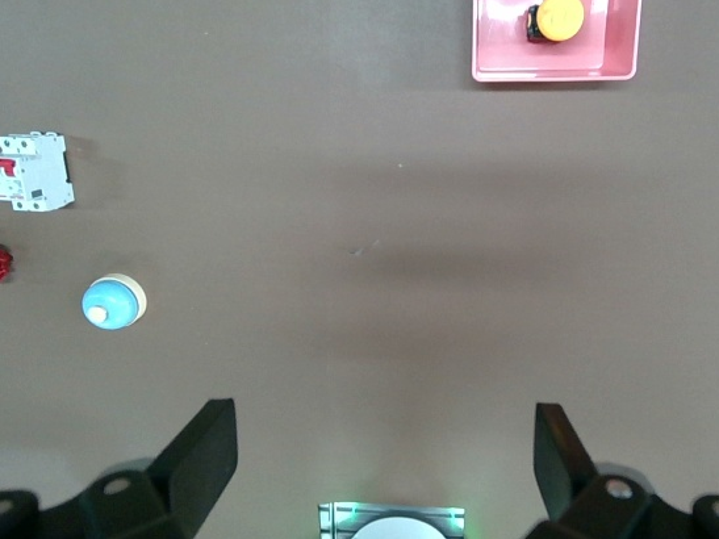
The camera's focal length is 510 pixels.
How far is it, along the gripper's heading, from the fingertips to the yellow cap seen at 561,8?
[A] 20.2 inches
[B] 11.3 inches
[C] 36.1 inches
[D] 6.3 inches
[B]
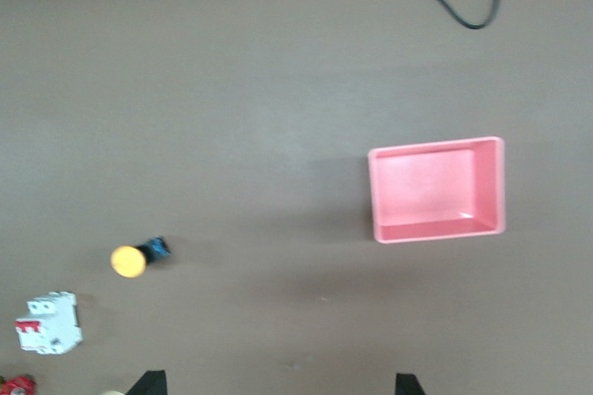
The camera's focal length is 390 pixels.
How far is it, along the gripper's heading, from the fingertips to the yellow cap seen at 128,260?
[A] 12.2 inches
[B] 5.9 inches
[A]
